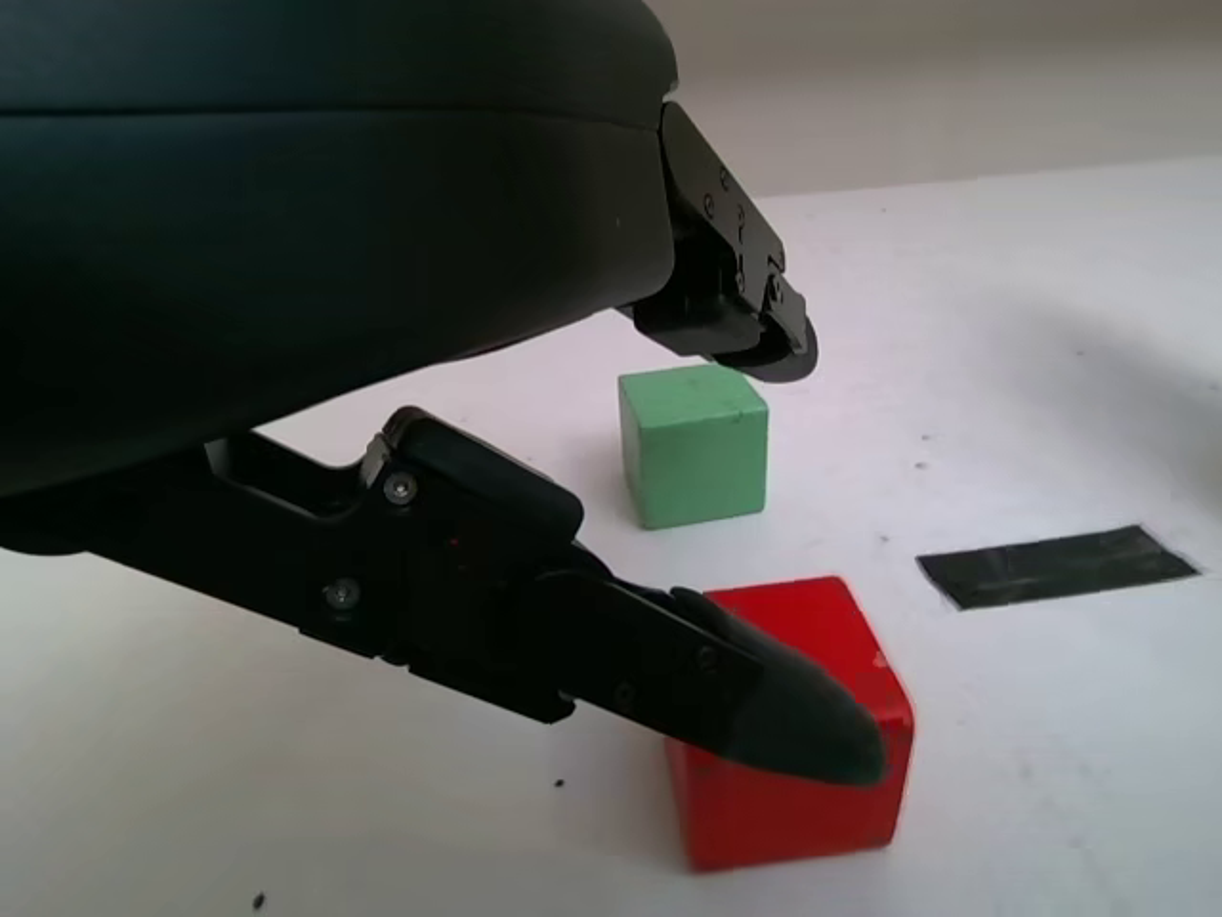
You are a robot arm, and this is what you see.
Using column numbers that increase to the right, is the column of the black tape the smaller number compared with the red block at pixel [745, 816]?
no
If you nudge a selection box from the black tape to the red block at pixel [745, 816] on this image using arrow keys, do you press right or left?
left
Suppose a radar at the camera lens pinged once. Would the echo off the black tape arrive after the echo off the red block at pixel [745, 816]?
yes
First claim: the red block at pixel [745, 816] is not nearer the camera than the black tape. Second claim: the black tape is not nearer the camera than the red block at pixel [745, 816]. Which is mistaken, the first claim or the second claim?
the first claim
